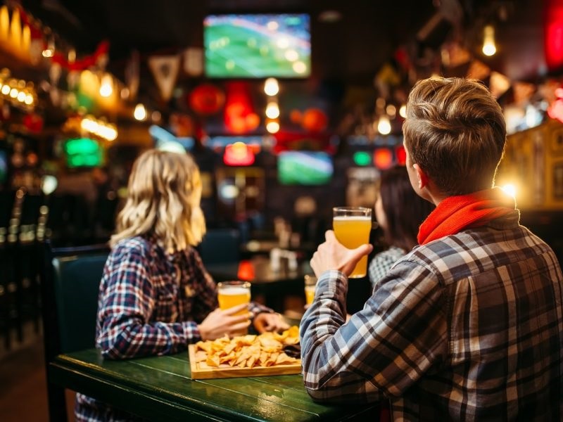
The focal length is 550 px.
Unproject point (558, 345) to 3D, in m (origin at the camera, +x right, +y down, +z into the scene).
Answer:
(0.65, 0.32, 1.28)

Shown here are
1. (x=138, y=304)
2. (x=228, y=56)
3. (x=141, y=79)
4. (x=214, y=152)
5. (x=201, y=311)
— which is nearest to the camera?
(x=138, y=304)

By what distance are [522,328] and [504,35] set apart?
17.6 feet

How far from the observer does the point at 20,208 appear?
5.55m

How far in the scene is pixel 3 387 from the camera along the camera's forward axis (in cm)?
401

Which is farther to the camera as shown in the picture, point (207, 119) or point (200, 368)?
point (207, 119)

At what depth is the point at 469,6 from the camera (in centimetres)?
439

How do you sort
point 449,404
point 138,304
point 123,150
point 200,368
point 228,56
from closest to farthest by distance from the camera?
point 449,404 < point 200,368 < point 138,304 < point 228,56 < point 123,150

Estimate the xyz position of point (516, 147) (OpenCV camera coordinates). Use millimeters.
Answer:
(2387, -648, 5547)

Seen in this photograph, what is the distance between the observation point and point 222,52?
5.63 metres

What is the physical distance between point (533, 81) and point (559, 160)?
11.5 ft

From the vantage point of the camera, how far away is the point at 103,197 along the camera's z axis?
802cm

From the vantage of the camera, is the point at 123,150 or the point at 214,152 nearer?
the point at 123,150

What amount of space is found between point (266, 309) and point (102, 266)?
703 mm

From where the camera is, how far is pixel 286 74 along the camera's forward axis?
230 inches

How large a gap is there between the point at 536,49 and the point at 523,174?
1.76 m

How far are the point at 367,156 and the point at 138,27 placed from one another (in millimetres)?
12991

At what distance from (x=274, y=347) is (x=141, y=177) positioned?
868 mm

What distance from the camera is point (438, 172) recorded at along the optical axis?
48.0 inches

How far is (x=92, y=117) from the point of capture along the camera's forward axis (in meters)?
10.1

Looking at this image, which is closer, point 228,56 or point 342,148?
point 228,56

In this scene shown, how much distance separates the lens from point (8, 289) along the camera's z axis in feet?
18.6

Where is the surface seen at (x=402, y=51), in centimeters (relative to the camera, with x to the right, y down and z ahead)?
(155, -203, 695)
